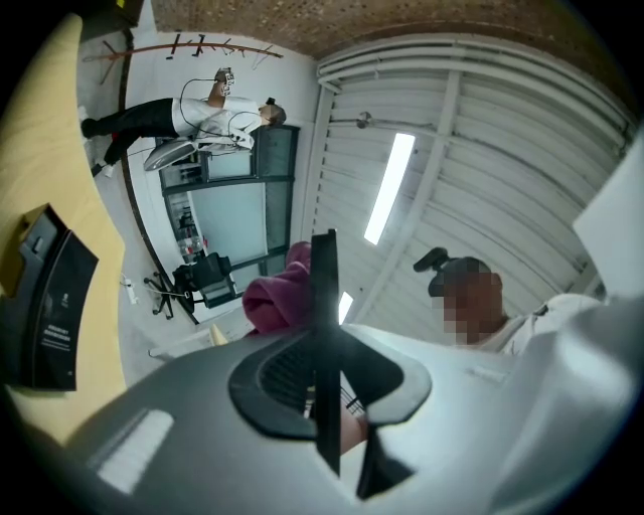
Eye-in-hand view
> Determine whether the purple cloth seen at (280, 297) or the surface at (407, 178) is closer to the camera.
The purple cloth seen at (280, 297)
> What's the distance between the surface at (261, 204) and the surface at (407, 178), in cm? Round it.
241 cm
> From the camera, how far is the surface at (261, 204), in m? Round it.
2.65 m
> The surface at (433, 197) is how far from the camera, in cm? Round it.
137 cm
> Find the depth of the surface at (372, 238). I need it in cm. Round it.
169 cm
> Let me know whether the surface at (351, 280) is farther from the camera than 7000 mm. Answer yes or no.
No
